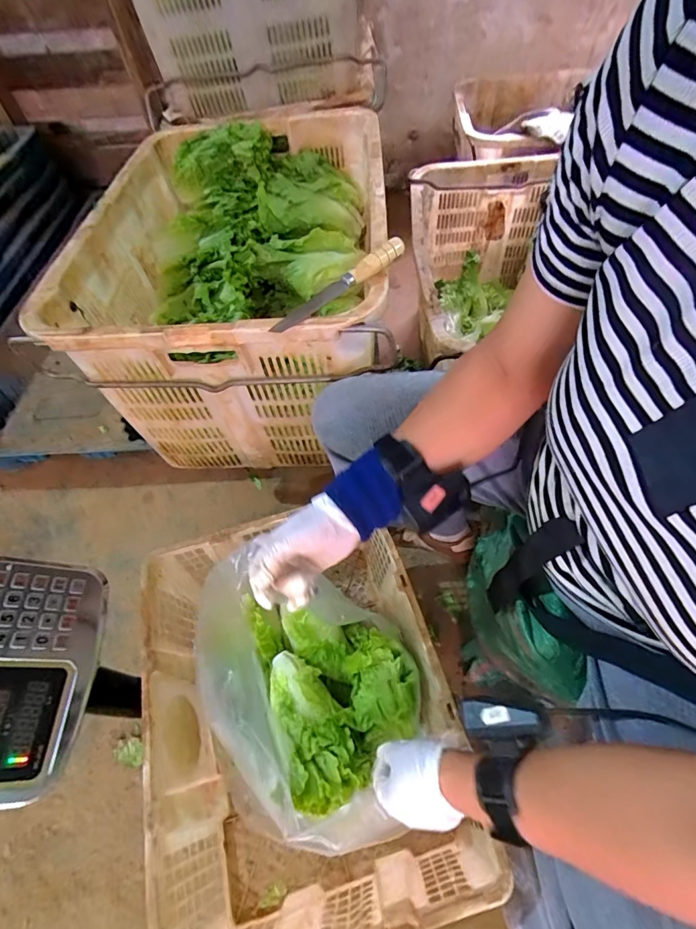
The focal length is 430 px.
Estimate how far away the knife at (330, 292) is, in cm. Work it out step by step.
Edges: (272, 332), (403, 242)
Physical span parallel to the image plane ≈ 19.2 cm
Span in the image = √((403 - 272)² + (332 - 242)²) = 159 px
Depth = focal length × physical span / span in the image = 430 × 19.2 / 159 = 51.9 cm
